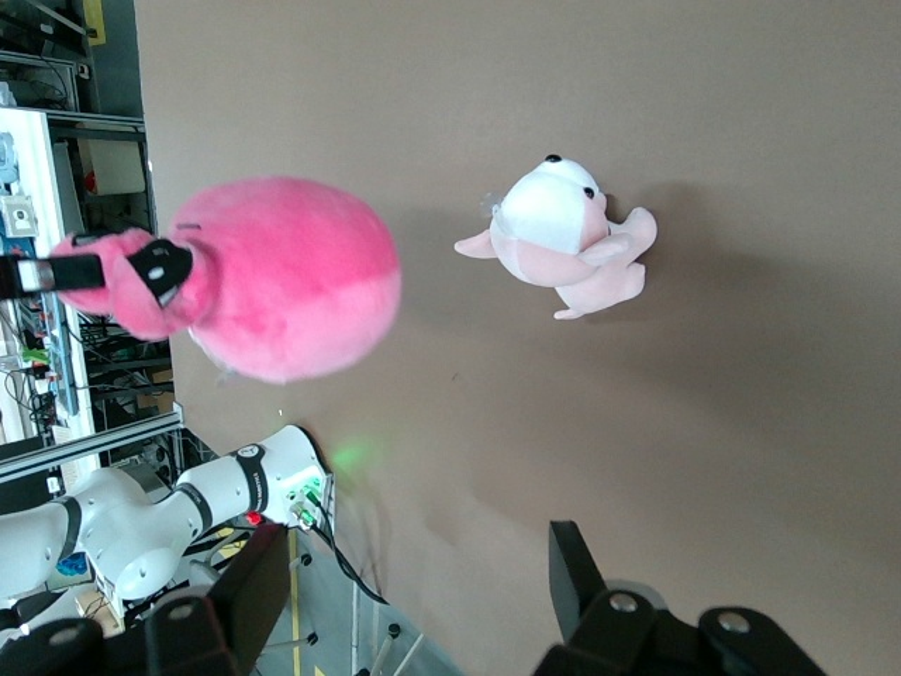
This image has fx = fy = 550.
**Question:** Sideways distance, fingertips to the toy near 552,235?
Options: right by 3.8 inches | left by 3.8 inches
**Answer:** right by 3.8 inches

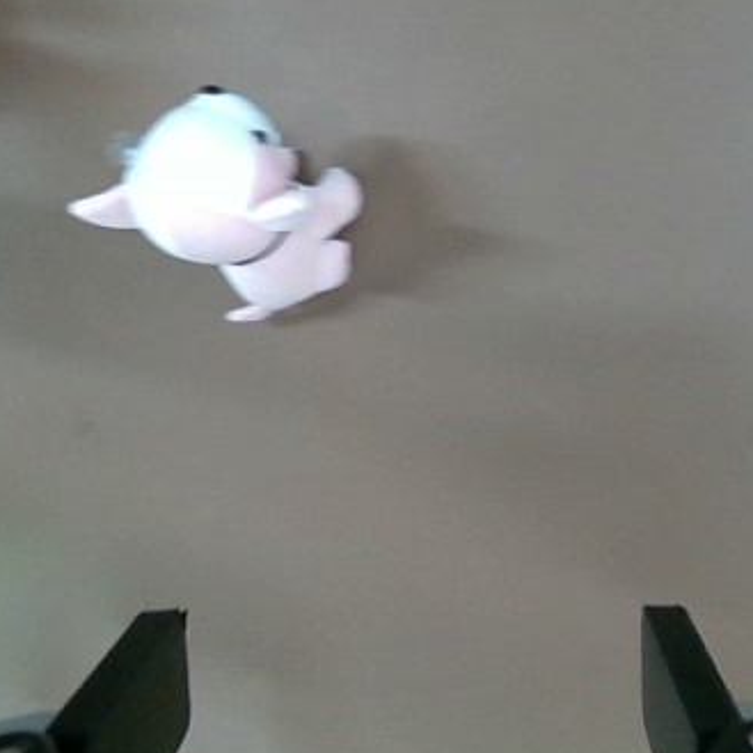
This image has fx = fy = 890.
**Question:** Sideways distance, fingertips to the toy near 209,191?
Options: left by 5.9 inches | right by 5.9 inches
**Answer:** left by 5.9 inches

